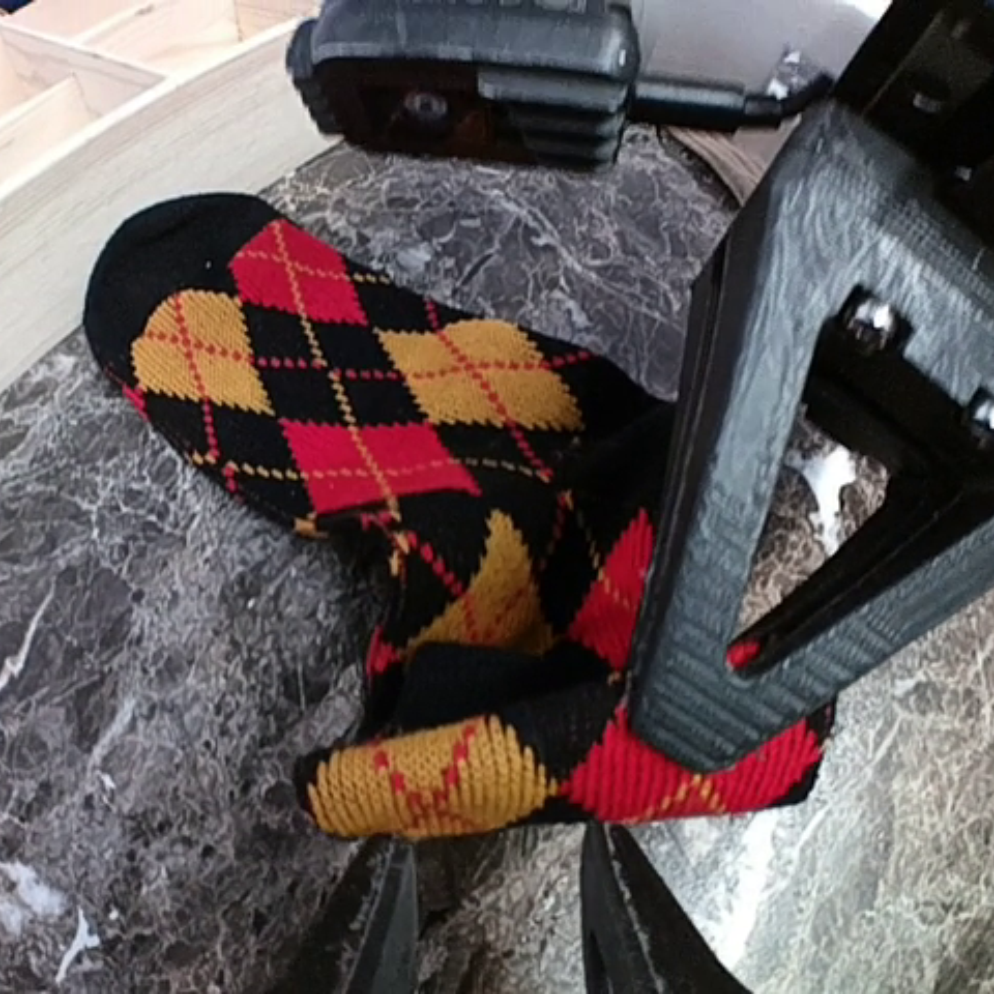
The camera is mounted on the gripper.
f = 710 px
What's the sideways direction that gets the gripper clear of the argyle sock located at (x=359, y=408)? right
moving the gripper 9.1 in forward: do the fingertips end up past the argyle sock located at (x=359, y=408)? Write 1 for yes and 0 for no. 1
